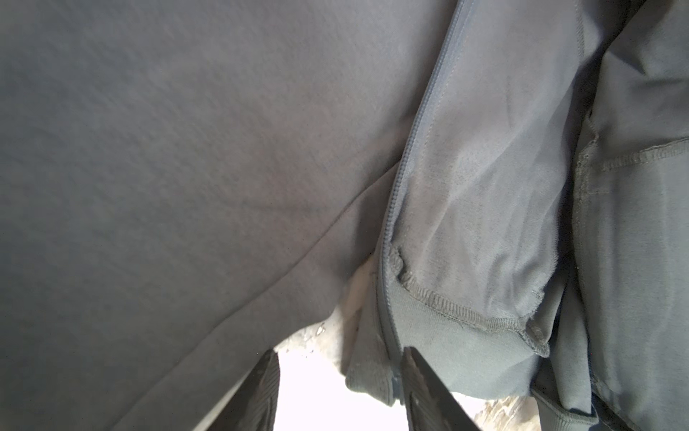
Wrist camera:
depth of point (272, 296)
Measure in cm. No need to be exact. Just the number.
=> 9
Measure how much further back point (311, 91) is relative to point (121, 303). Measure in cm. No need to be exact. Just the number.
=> 2
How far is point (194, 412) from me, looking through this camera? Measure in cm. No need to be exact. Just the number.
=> 8
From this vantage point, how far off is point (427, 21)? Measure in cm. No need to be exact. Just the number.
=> 11
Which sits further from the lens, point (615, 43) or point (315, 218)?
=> point (615, 43)
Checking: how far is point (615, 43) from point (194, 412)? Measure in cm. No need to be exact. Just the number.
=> 31
